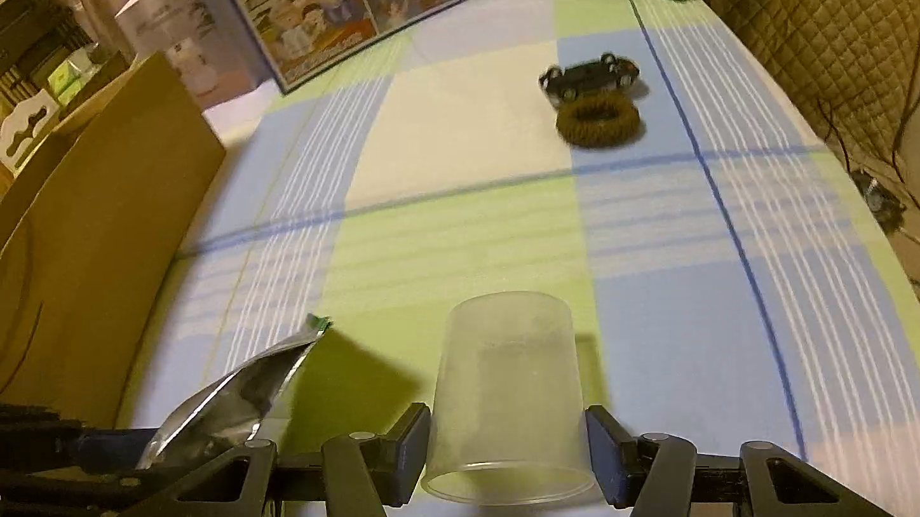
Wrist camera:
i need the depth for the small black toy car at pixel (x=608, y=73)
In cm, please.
28.3cm
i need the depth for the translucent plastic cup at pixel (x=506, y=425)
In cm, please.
12.6cm
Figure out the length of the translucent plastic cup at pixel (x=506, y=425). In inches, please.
2.7in
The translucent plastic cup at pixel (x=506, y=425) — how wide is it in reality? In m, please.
0.044m
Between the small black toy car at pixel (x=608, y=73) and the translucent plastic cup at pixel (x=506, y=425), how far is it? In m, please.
0.251m
